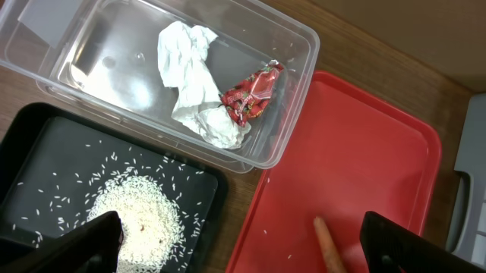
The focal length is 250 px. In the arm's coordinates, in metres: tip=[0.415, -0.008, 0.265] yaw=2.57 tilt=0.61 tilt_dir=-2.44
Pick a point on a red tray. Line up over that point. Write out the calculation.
Red tray: at (357, 167)
Going straight down, the gripper lands at: (204, 182)
Error right in the image ≈ 0.255 m
Error up in the image ≈ 0.026 m
Image right, in the arm's axes = (cos(yaw), sin(yaw)) = (cos(2.57), sin(2.57)) = (-0.841, 0.541)
Image up, in the arm's axes = (-sin(yaw), cos(yaw)) = (-0.541, -0.841)
Move = error right × image right + error up × image up = 0.255 × (-0.841, 0.541) + 0.026 × (-0.541, -0.841) = (-0.229, 0.116) m
New position = tip + move = (0.415, -0.008) + (-0.229, 0.116) = (0.186, 0.108) m
Distance to move = √((-0.229)² + 0.116²) = 0.257 m
Lined up before the move (within 0.02 m)? 0.257 ≥ 0.02, so no
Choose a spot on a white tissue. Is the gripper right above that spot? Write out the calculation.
White tissue: at (184, 42)
Going straight down, the gripper lands at: (204, 182)
Error right in the image ≈ -0.035 m
Error up in the image ≈ 0.191 m
Image right, in the arm's axes = (cos(yaw), sin(yaw)) = (cos(2.57), sin(2.57)) = (-0.841, 0.541)
Image up, in the arm's axes = (-sin(yaw), cos(yaw)) = (-0.541, -0.841)
Move = error right × image right + error up × image up = -0.035 × (-0.841, 0.541) + 0.191 × (-0.541, -0.841) = (-0.074, -0.180) m
New position = tip + move = (0.415, -0.008) + (-0.074, -0.180) = (0.341, -0.188) m
Distance to move = √((-0.074)² + (-0.180)²) = 0.195 m
Lined up (within 0.02 m)? 0.195 ≥ 0.02, so no
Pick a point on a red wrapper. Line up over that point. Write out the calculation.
Red wrapper: at (245, 99)
Going straight down, the gripper lands at: (204, 182)
Error right in the image ≈ 0.054 m
Error up in the image ≈ 0.120 m
Image right, in the arm's axes = (cos(yaw), sin(yaw)) = (cos(2.57), sin(2.57)) = (-0.841, 0.541)
Image up, in the arm's axes = (-sin(yaw), cos(yaw)) = (-0.541, -0.841)
Move = error right × image right + error up × image up = 0.054 × (-0.841, 0.541) + 0.120 × (-0.541, -0.841) = (-0.110, -0.072) m
New position = tip + move = (0.415, -0.008) + (-0.110, -0.072) = (0.305, -0.080) m
Distance to move = √((-0.110)² + (-0.072)²) = 0.131 m
Lined up before the move (within 0.02 m)? 0.131 ≥ 0.02, so no
